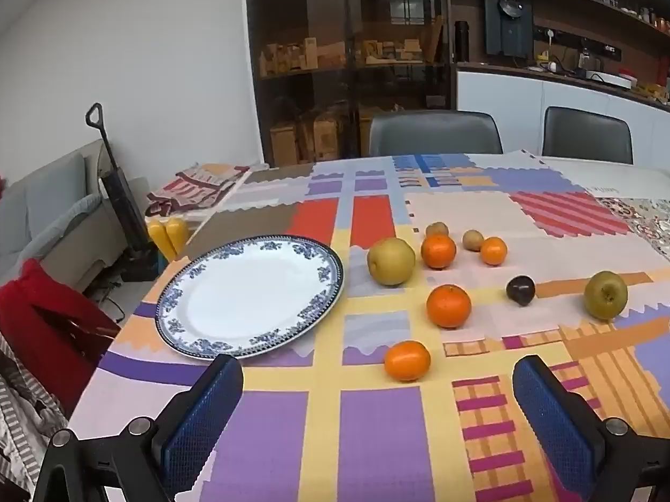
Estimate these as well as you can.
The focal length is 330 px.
[request] For someone facing the camera, would it be right to tell them the dark plum is on their right compared to the yellow pear @ (x=391, y=260)?
[reply] no
[request] If we want the dark plum and the yellow pear @ (x=391, y=260) less likely to touch, which way should the yellow pear @ (x=391, y=260) be nudged sideways in the picture, right or left?
[reply] left
[request] The green pear @ (x=605, y=295) sits toward which compass direction, east or west, if this photo was taken with the camera level and looking north?
[reply] east
